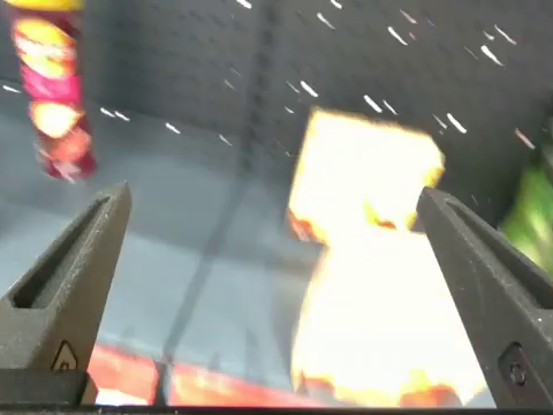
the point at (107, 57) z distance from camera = 49.2 cm.
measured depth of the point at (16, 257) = 35.2 cm.
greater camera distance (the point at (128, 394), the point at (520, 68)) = The point at (520, 68).
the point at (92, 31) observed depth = 47.4 cm.
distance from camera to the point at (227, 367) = 31.6 cm.
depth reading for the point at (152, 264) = 37.9 cm.
